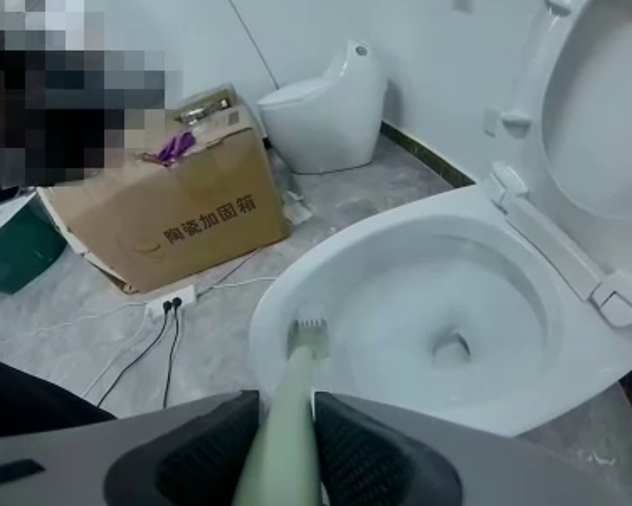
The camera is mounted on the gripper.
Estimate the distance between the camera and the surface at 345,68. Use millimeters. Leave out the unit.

1018

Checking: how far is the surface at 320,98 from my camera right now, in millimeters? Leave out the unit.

1088

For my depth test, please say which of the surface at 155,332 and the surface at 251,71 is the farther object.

surface at 251,71

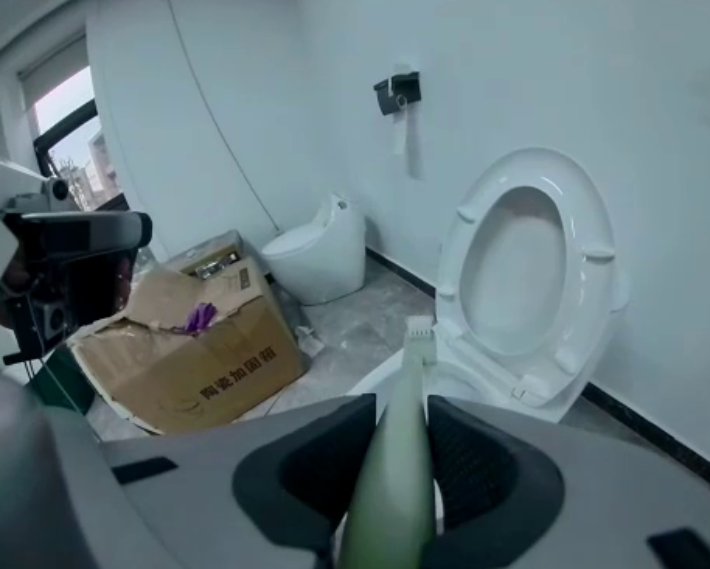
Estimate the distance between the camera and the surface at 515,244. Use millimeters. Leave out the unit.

384

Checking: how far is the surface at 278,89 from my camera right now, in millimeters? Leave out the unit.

1453

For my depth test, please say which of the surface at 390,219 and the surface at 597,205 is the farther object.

surface at 390,219

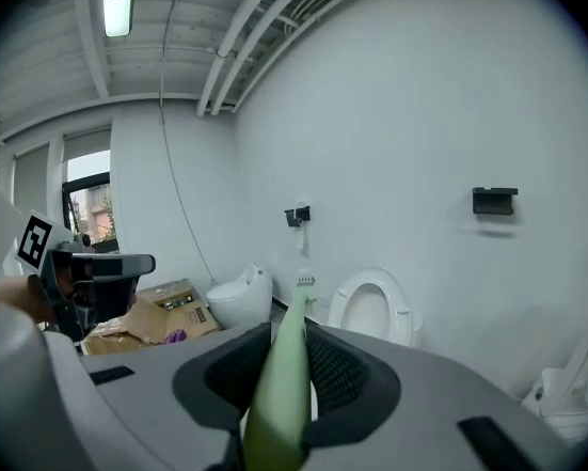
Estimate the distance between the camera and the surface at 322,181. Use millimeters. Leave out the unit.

1061

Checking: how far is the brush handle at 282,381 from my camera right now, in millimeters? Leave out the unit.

72

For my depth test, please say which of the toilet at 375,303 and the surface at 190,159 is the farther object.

surface at 190,159

